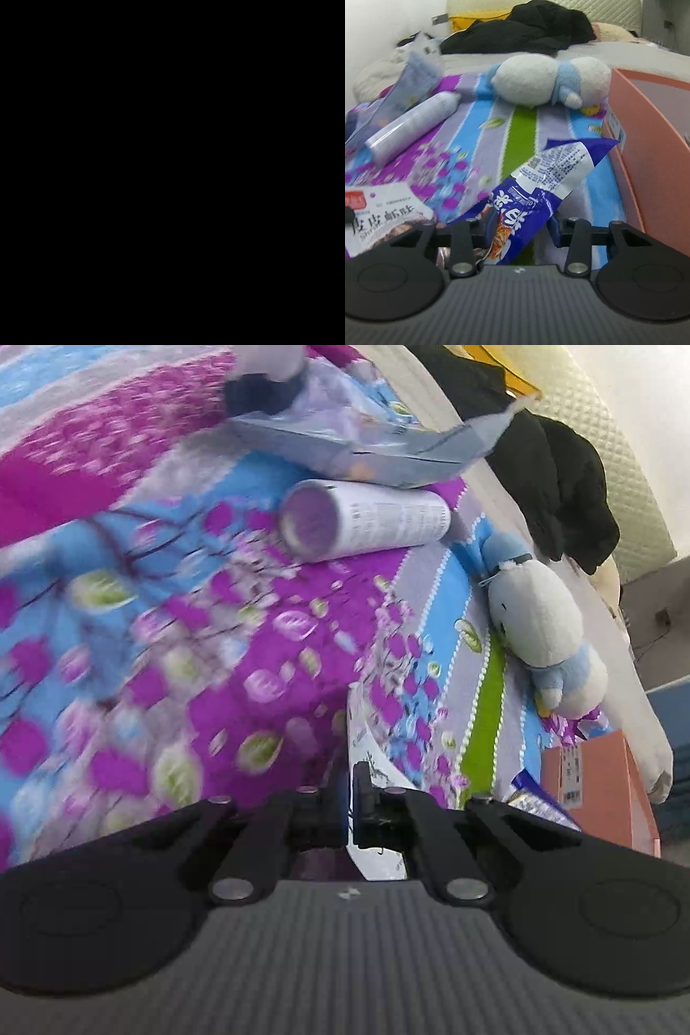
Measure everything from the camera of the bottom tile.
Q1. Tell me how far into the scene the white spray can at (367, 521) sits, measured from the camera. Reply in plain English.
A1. The z-distance from the camera to the white spray can at (367, 521) is 26.2 centimetres.

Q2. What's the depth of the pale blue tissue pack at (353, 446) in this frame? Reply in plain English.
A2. The z-distance from the camera to the pale blue tissue pack at (353, 446) is 23.7 centimetres.

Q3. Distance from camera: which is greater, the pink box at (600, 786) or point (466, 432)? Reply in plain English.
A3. Between point (466, 432) and the pink box at (600, 786), the one that lies farther from the camera is the pink box at (600, 786).

